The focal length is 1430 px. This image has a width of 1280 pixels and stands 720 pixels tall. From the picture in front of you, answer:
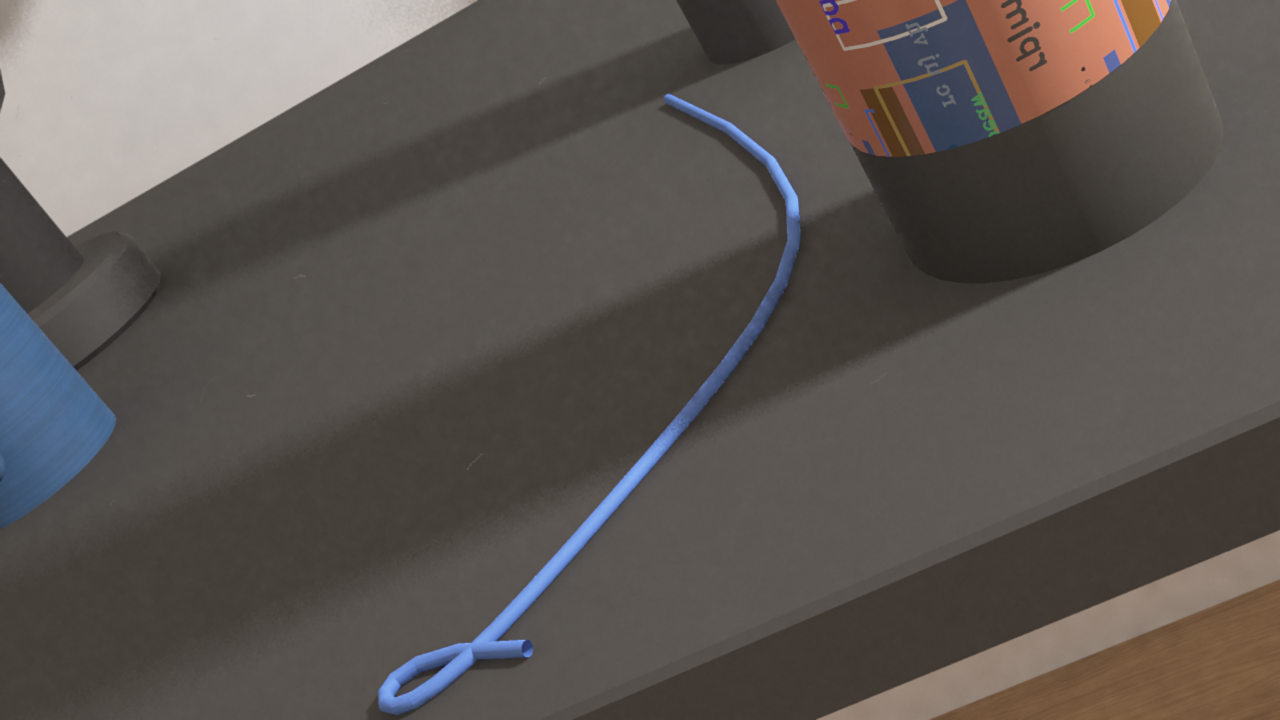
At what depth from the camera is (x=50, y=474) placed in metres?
0.62

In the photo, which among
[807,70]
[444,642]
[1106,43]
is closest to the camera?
[1106,43]

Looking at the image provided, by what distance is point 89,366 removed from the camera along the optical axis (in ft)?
2.50

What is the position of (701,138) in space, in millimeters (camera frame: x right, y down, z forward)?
(24, -86, 559)

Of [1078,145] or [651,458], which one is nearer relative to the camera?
[1078,145]

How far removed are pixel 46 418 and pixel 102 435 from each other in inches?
1.13

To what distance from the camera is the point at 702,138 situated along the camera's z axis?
558 mm

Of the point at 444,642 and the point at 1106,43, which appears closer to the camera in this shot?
the point at 1106,43

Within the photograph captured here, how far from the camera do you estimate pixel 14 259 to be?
76.7cm

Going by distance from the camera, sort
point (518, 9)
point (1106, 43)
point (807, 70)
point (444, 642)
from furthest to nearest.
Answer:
point (518, 9) > point (807, 70) > point (444, 642) > point (1106, 43)

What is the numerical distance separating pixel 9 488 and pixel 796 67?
1.229 ft

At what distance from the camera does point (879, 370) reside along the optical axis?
1.176ft

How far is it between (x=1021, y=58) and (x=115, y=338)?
1.925 feet

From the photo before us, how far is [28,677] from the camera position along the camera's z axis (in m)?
0.48

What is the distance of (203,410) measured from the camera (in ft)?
1.99

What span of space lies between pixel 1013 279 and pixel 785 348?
0.07 meters

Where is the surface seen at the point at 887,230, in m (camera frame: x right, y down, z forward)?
(0.072, -0.038, 0.417)

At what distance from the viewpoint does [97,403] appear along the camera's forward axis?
2.128 ft

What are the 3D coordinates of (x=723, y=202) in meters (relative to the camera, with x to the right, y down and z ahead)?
(0.029, -0.055, 0.496)

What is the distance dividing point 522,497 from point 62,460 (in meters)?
0.31

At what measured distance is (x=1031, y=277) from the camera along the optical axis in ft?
1.17

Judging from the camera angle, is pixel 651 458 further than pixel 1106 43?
Yes
